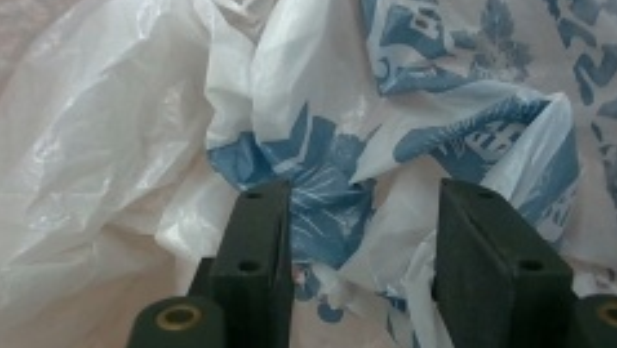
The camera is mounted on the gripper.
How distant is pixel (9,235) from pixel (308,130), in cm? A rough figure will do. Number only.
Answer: 8
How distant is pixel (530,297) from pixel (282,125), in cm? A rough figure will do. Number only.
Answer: 9
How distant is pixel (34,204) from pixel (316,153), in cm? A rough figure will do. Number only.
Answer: 7
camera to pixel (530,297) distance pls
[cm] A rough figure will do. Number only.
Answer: 7
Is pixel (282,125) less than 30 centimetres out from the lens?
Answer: Yes.
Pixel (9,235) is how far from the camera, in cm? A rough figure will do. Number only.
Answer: 14
